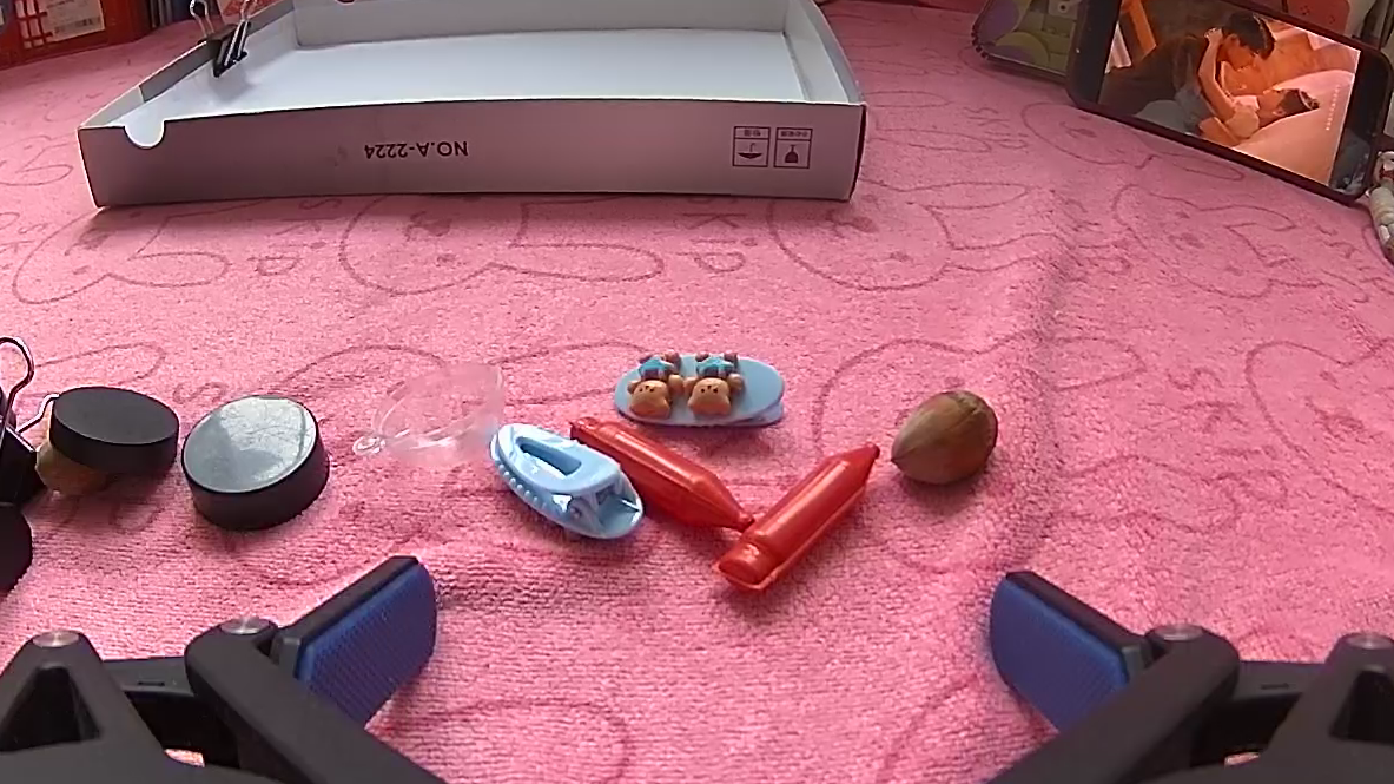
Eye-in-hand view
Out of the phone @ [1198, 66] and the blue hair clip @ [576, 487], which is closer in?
the blue hair clip

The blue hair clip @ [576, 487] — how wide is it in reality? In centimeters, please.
1.6 cm

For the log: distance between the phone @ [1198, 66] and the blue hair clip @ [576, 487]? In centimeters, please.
37.8 cm

